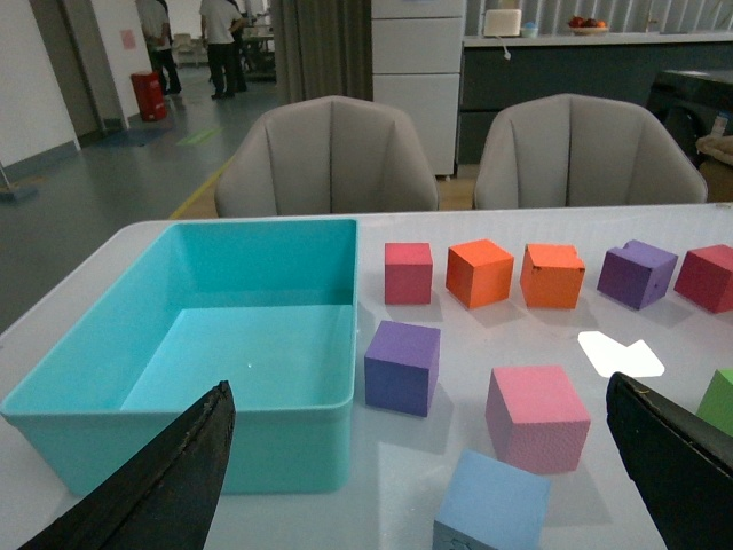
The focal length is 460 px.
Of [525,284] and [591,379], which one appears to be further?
[525,284]

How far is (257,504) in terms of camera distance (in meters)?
0.355

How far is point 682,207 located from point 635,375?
548 mm

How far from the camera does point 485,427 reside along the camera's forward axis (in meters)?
0.416

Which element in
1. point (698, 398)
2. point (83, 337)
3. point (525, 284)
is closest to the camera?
point (83, 337)

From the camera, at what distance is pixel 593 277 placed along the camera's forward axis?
2.082 ft

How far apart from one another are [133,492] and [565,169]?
1.122 meters

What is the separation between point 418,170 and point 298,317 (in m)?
0.511

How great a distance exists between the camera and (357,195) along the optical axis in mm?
1032

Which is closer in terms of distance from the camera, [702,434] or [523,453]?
[702,434]

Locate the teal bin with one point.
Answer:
(288, 448)

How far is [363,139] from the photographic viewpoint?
1006 mm

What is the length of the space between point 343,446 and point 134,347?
0.270 meters

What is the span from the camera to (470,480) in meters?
0.297

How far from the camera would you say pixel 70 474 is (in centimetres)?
33.7

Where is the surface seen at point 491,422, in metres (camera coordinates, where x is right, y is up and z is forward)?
(0.110, -0.122, 0.397)

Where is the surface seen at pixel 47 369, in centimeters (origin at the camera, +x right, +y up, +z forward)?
(-24.4, -6.7, 34.7)

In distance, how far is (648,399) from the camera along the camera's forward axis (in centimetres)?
8.7
